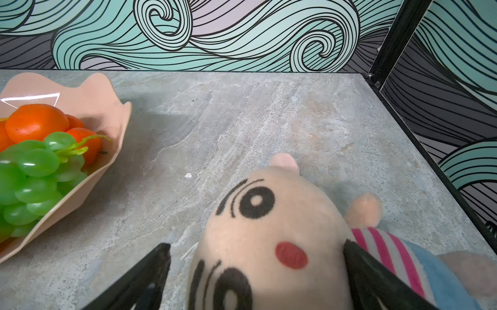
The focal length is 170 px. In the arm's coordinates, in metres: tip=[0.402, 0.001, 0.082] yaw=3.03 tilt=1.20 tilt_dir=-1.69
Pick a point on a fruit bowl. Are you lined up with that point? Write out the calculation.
Fruit bowl: pixel (90, 101)
Spot straight below the gripper: (250, 279)
Gap right in the image ≈ -0.222 m
Gap up in the image ≈ 0.179 m
Image right, in the arm's axes = (cos(yaw), sin(yaw)) = (cos(3.03), sin(3.03)) = (-0.994, 0.111)
Image up, in the arm's axes = (-sin(yaw), cos(yaw)) = (-0.111, -0.994)
Move = gap right * image right + gap up * image up = -0.222 * (-0.994, 0.111) + 0.179 * (-0.111, -0.994) = (0.201, -0.203) m
Goal = tip + move = (0.402, 0.001) + (0.201, -0.203) = (0.603, -0.202) m
Length of the move = sqrt(0.201^2 + (-0.203)^2) = 0.286 m
Lined up (within 0.02 m)? 0.286 >= 0.02, so no
